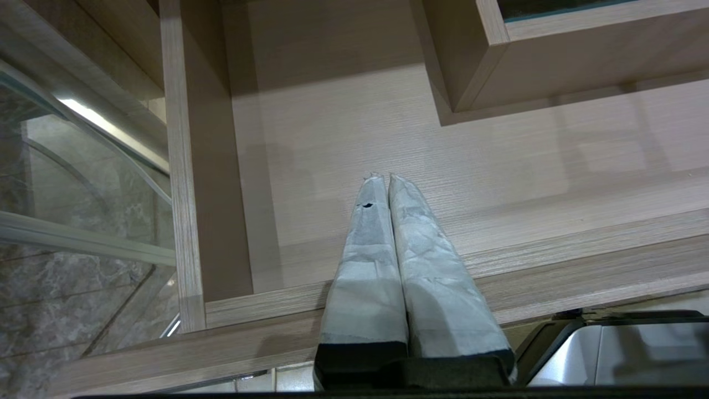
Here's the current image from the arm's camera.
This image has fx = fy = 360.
The 3D distance between the spot at pixel <255, 74> and the spot at pixel <254, 214> comes to 16.0 cm.
Between the spot at pixel <131, 203> and the spot at pixel <28, 206>, the lens is nearest to the spot at pixel <28, 206>.
Of the spot at pixel <18, 218> and the spot at pixel <254, 214>, the camera is farther from the spot at pixel <254, 214>.
The z-distance from the camera to the spot at pixel <610, 84> is 38.7 cm.
In this image, the depth of the spot at pixel <63, 93> is roughly 31.2 cm.
The spot at pixel <18, 218> lies at a distance from the spot at pixel <63, 93> of about 12.3 cm.
Looking through the camera, the spot at pixel <255, 74> is about 40.3 cm away.
The vector from the spot at pixel <610, 84> to the spot at pixel <131, 203> has a length of 53.8 cm.
